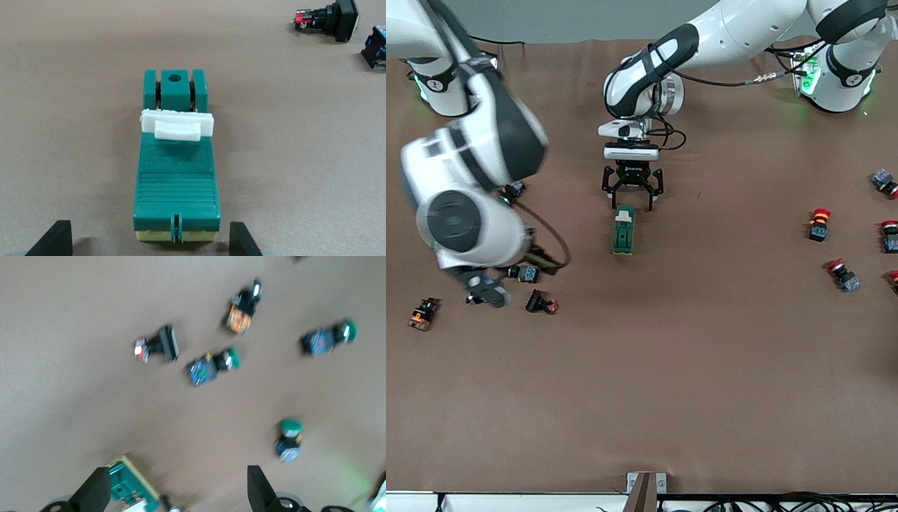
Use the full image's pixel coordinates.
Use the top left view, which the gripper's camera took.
### Ignore everything else; how wide is the load switch at column 176, row 174? Measure in centimeters. Spell it out.
four centimetres

### how long is the load switch at column 176, row 174
Measure in centimeters. Spell it out.
eleven centimetres

### Along the viewing direction, how far away is the load switch at column 176, row 174? Measure in centimeters. Spell it out.
fifteen centimetres

